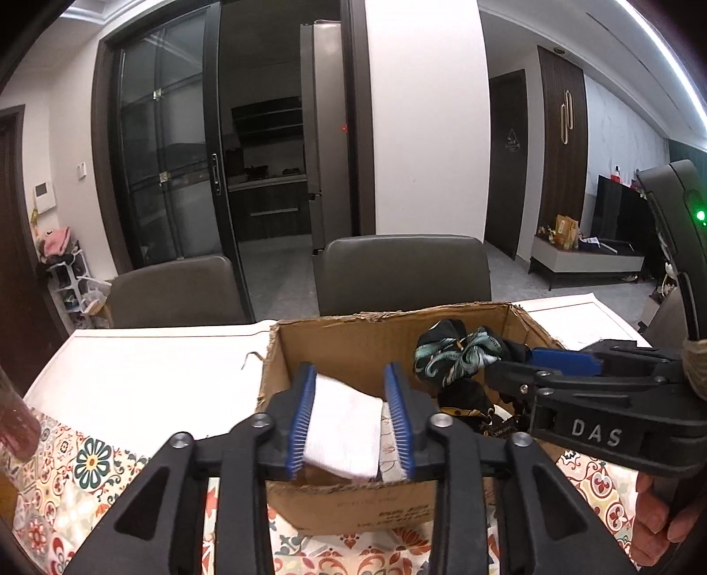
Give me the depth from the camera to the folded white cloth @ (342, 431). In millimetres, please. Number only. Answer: 207
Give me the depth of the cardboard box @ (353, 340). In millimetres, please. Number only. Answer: 243
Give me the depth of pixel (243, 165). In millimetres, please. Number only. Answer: 3002
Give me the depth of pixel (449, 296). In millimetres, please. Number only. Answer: 568
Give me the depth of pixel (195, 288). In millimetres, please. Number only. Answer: 517
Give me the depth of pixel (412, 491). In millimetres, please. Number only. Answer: 117
